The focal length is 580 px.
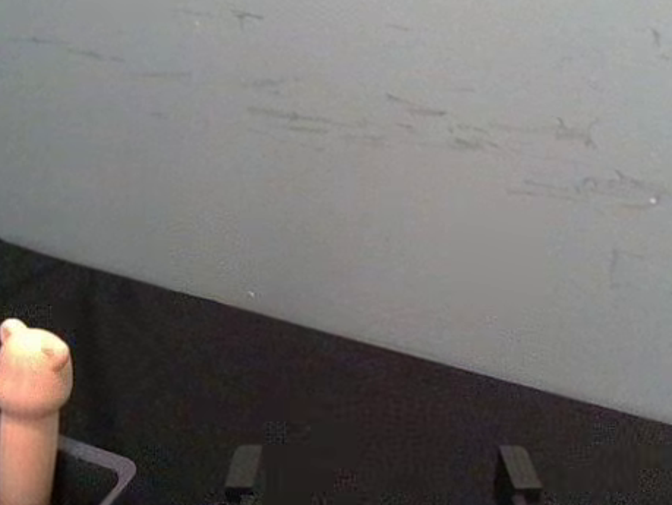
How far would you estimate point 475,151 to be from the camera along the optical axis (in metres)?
0.377

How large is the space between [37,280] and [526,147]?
0.387m

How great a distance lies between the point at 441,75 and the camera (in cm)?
36.6

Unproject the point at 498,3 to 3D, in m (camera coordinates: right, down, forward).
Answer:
(0.095, -0.146, 0.341)

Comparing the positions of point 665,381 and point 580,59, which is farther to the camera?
point 665,381

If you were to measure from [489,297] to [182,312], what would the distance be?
0.767 ft

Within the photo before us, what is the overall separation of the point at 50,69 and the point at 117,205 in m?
0.112

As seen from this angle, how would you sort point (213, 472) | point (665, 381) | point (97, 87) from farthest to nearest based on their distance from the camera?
point (97, 87) → point (665, 381) → point (213, 472)

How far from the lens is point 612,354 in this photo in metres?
0.400

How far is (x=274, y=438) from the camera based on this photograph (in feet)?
1.130

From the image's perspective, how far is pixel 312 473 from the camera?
32.4 centimetres

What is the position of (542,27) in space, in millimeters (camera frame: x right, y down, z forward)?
(121, -132, 338)

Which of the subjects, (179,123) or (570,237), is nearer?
(570,237)

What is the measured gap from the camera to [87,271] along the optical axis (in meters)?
0.490

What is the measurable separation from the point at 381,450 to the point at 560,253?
17.7 centimetres

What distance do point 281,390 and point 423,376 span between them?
10.3 cm

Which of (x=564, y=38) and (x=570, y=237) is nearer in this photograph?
(x=564, y=38)

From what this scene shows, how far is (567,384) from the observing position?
0.419 meters

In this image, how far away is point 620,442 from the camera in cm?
37.0

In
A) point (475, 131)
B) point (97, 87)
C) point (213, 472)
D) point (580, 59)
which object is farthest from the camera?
point (97, 87)

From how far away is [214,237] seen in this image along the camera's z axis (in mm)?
462

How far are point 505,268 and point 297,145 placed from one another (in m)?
0.170

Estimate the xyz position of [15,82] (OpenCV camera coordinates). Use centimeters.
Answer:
(-25.2, -13.3, 46.5)
